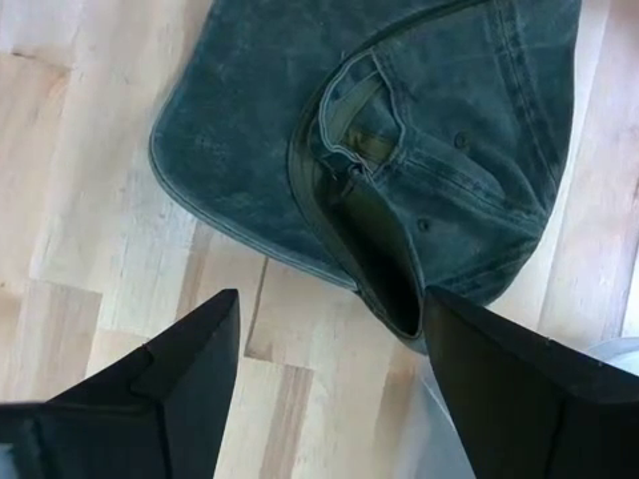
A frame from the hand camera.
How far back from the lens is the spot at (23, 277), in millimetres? ~240 mm
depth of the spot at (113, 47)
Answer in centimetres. ~24.3 cm
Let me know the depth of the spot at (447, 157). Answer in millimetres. ~257 mm
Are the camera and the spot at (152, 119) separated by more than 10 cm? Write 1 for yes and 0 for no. 1
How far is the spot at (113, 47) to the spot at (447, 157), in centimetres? ~20.4 cm
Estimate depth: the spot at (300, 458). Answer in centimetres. ~26.2 cm
